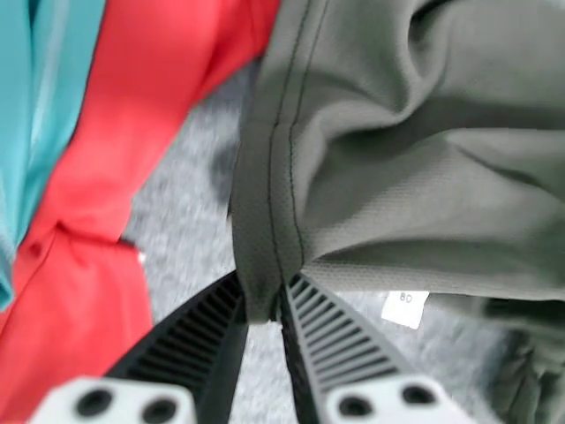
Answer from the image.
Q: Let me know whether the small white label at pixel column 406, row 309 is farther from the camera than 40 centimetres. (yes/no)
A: no
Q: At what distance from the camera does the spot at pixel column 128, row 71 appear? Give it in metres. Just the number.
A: 0.165
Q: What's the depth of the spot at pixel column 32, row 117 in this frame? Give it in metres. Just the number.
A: 0.159
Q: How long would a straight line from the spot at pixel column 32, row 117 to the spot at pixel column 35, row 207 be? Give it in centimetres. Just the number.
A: 4.0
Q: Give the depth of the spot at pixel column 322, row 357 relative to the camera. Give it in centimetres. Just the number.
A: 8.7
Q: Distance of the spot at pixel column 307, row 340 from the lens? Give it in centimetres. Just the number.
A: 9.2
